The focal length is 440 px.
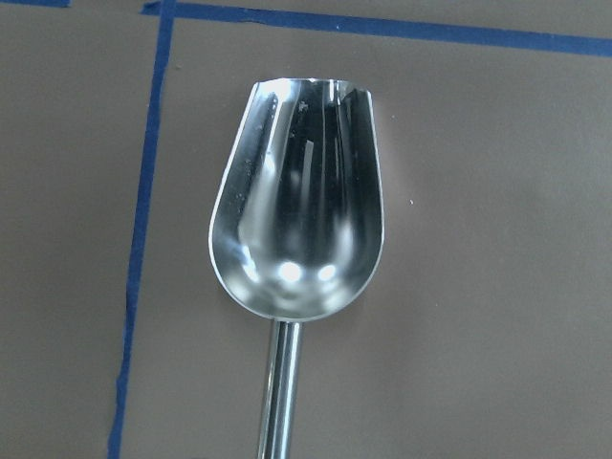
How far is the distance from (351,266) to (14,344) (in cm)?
25.5

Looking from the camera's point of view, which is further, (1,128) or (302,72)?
(1,128)

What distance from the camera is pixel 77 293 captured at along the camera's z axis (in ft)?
1.027

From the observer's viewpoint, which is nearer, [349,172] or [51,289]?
[349,172]

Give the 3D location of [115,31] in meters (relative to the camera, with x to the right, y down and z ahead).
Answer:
(-0.129, -0.133, 0.297)

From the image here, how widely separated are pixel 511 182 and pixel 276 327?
174 mm

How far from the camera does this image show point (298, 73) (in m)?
0.282

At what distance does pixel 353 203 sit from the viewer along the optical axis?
0.893 ft

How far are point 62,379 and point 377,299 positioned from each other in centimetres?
23.3

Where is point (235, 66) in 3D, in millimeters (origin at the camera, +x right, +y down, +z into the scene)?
(-46, -105, 287)

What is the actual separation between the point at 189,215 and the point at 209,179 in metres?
0.028

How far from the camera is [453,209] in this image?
0.901 ft

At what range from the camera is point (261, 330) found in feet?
0.972

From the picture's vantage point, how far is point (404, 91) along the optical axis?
274 mm

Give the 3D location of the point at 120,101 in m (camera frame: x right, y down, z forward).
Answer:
(-0.126, -0.086, 0.300)

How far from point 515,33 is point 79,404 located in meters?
0.381

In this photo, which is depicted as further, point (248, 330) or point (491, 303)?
point (248, 330)

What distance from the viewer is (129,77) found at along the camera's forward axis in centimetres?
29.8

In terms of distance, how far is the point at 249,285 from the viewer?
0.840 ft

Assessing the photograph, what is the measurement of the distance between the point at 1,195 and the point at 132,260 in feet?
0.359

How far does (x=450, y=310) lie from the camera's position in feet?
0.915
